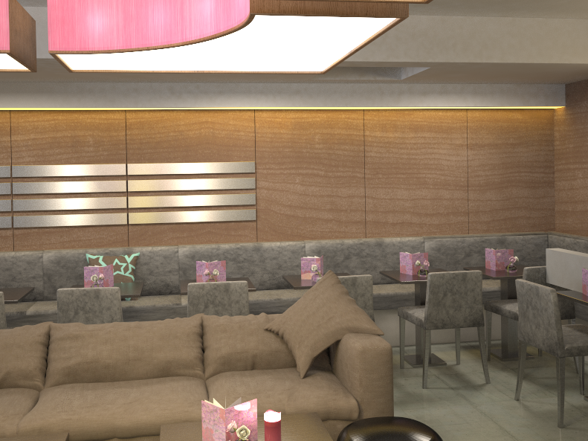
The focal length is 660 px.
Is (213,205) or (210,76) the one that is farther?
(213,205)

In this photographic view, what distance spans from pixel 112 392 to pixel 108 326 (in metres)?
0.39

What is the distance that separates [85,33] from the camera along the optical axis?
2.40 metres

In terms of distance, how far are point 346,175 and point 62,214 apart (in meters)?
2.41

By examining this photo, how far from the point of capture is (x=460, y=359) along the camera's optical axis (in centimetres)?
504

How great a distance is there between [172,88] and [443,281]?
8.56ft

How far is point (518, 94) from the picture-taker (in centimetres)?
578

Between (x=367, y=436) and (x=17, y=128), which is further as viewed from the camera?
(x=17, y=128)

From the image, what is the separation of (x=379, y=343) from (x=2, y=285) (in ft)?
11.0

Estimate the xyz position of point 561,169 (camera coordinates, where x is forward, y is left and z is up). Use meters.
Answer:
(5.98, -2.44, 0.46)

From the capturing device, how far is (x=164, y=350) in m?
3.41

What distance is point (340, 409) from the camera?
309cm

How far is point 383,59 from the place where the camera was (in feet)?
14.5

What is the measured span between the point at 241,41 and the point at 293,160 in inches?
133

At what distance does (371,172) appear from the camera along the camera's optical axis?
19.0 ft

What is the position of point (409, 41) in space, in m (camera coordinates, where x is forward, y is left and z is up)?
(4.44, -0.79, 1.23)

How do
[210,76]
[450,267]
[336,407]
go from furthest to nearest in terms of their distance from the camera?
1. [450,267]
2. [210,76]
3. [336,407]

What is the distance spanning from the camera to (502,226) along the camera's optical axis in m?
6.04

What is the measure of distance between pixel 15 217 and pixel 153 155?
1.20 meters

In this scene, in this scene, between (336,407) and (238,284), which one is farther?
(238,284)

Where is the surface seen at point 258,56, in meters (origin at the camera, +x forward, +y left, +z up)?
(2.61, 0.14, 0.66)

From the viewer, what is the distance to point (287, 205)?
568 centimetres

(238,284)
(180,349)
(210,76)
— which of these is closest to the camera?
(180,349)
